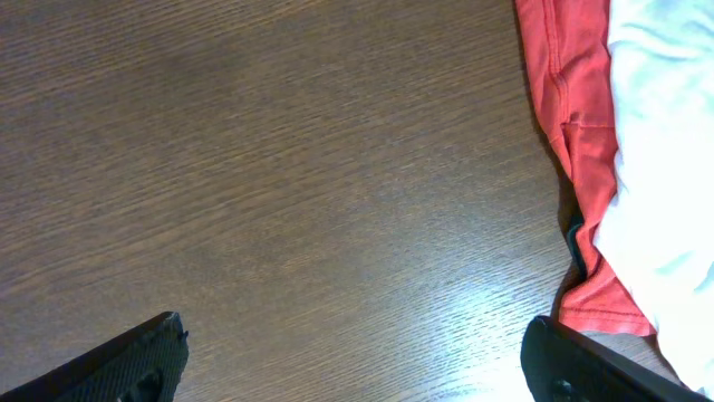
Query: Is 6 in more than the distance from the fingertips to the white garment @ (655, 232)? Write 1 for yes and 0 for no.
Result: 0
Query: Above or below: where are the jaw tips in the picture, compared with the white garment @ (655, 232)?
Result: below
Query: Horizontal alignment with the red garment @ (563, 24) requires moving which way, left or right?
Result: right
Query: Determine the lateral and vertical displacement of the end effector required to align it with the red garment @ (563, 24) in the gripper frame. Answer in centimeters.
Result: right: 13.0 cm; up: 7.8 cm
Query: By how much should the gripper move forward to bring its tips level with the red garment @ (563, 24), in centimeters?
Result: 17.8 cm
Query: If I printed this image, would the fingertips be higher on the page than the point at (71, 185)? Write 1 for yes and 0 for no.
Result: 0
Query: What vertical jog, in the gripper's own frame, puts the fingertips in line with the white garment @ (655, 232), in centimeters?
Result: down: 4.4 cm
